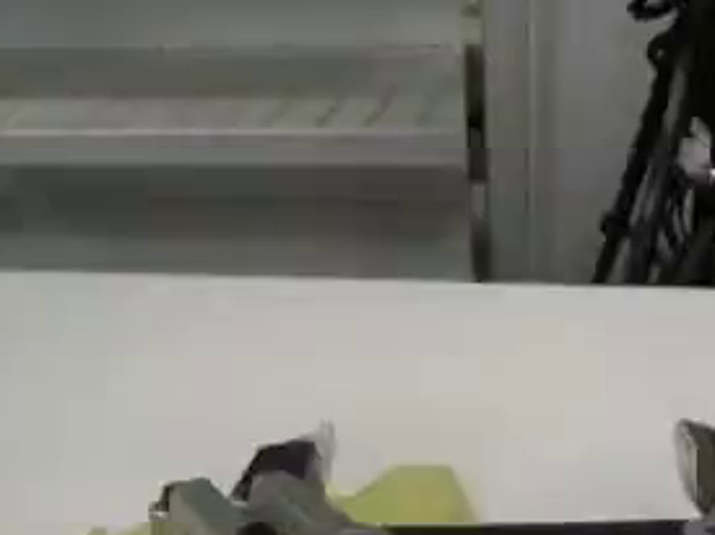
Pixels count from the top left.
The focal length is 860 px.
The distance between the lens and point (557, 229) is 53 inches.
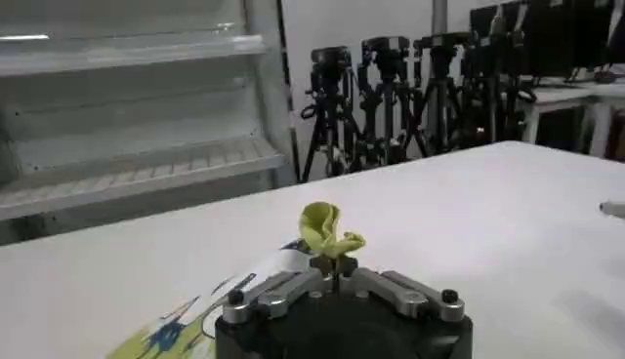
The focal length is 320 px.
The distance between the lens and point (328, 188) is 24 inches.
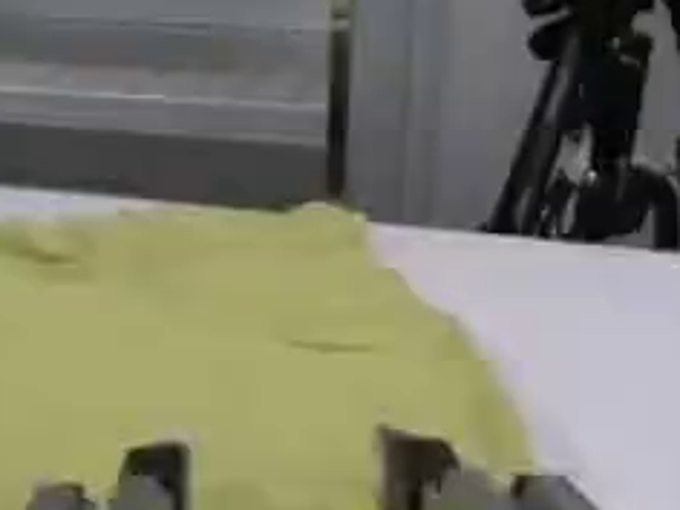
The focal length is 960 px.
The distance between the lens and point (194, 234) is 18 inches.
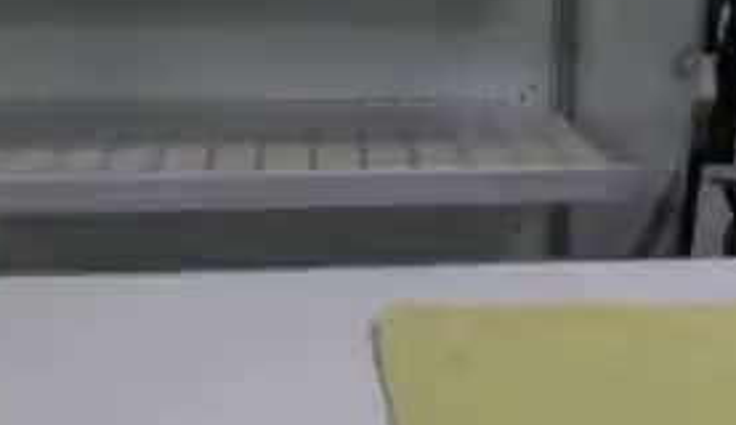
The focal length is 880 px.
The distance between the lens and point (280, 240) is 52 inches.
